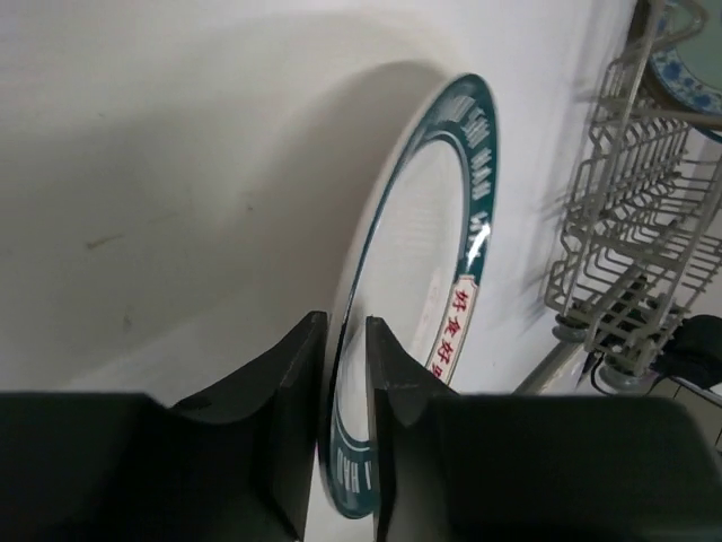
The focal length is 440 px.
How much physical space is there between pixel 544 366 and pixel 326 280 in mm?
392

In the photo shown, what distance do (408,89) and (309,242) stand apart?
0.073 m

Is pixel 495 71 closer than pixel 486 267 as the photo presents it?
Yes

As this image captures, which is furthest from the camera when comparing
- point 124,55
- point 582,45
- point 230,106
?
point 582,45

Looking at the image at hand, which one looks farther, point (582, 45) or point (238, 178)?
point (582, 45)

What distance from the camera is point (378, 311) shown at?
0.670 ft

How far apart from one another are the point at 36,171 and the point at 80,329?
44 millimetres

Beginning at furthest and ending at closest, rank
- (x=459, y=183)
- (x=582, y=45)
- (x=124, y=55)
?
(x=582, y=45) > (x=459, y=183) > (x=124, y=55)

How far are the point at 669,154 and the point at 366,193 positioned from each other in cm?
49.9

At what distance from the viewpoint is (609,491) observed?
3.0 cm

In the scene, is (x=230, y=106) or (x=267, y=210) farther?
(x=267, y=210)

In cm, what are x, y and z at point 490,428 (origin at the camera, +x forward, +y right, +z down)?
(3.3, 1.0, 1.1)

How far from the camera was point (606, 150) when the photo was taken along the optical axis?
0.368 meters

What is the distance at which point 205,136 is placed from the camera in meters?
0.126

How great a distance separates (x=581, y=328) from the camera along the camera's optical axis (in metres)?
0.371

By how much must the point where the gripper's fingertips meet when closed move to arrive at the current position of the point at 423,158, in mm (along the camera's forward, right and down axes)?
(34, 32, -65)

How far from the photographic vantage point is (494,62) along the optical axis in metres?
0.210

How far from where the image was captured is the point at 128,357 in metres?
0.134

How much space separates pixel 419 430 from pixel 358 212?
0.477 ft

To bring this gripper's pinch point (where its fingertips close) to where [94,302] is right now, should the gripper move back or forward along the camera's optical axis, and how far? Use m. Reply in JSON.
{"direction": "back", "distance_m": 0.028}

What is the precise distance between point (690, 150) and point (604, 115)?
13.15 inches

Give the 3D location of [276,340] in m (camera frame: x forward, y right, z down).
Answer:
(0.175, -0.033, 0.026)

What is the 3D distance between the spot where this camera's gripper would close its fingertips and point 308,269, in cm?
3.3

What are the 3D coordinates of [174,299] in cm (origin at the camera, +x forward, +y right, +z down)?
(13.8, -5.8, 0.8)

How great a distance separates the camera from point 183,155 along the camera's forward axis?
4.85 inches

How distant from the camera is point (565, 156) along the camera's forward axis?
31.4 cm

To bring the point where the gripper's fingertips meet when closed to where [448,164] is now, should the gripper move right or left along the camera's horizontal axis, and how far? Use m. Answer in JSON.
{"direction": "right", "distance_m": 0.045}
